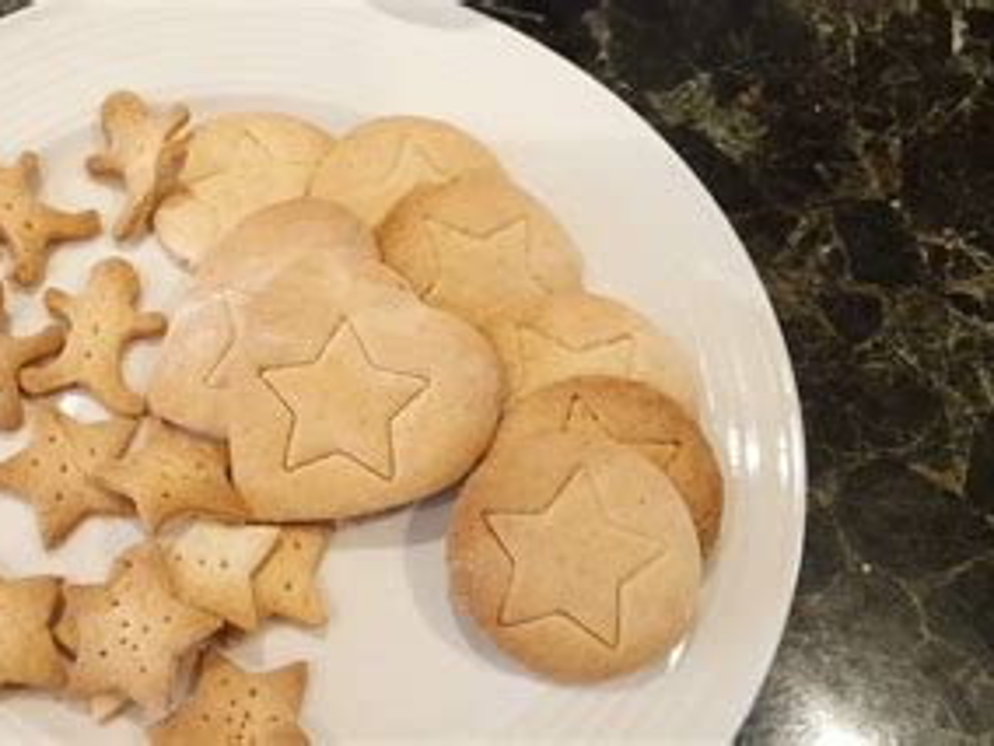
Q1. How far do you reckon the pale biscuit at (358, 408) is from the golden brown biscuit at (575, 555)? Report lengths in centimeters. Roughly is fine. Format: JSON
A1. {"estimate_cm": 6}

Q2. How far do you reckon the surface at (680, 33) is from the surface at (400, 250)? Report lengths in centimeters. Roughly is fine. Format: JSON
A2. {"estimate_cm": 14}

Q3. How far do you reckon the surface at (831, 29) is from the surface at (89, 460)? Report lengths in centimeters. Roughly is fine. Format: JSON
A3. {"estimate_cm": 27}

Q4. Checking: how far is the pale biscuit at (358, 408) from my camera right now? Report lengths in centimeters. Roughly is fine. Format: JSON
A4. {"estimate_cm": 53}

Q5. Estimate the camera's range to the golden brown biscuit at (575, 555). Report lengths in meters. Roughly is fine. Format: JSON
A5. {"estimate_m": 0.51}

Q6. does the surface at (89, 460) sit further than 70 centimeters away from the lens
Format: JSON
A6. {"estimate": false}

